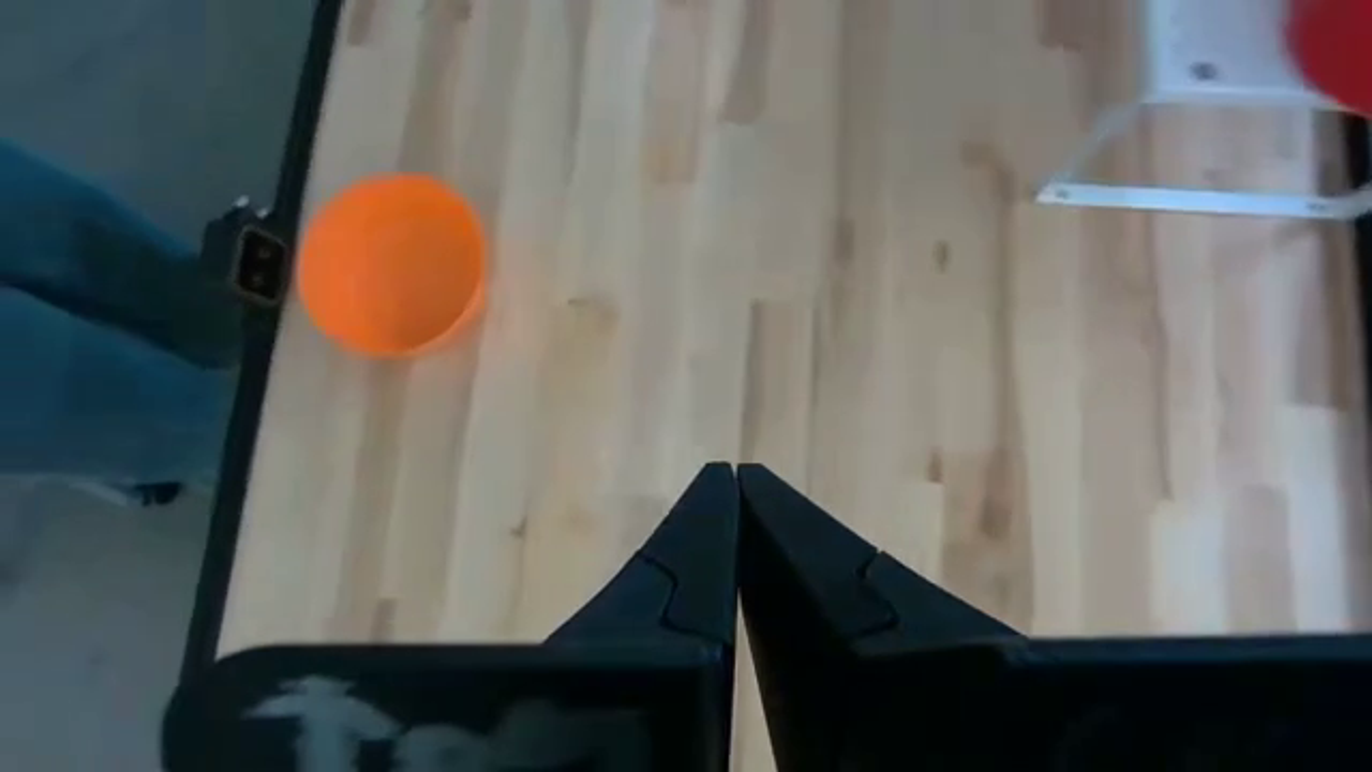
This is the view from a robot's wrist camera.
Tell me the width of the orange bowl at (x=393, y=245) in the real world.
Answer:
It measures about 0.11 metres.
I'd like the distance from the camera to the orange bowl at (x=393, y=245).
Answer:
It's about 0.47 metres away.
